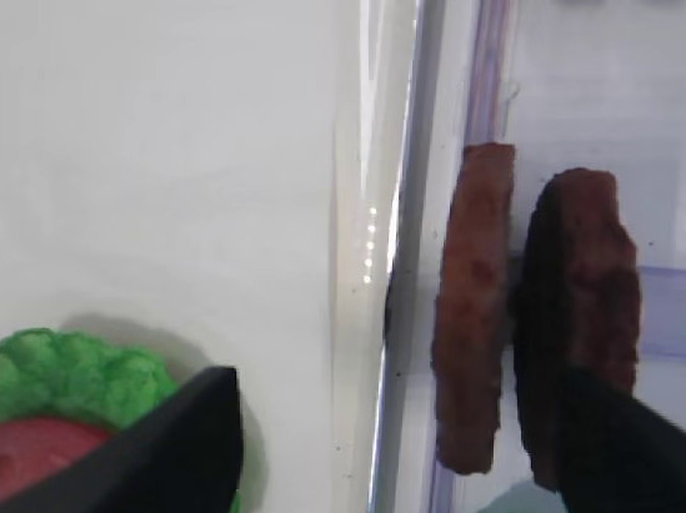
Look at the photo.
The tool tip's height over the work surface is 110 mm.
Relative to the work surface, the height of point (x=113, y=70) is 0 mm.
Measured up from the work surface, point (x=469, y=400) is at 92 mm.
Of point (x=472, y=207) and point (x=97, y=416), point (x=472, y=207) is higher.
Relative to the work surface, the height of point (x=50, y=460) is 31 mm.
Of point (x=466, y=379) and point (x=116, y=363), point (x=116, y=363) is lower.
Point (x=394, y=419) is 0 mm above the work surface.
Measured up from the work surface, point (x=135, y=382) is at 21 mm.
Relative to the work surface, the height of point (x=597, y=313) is 95 mm.
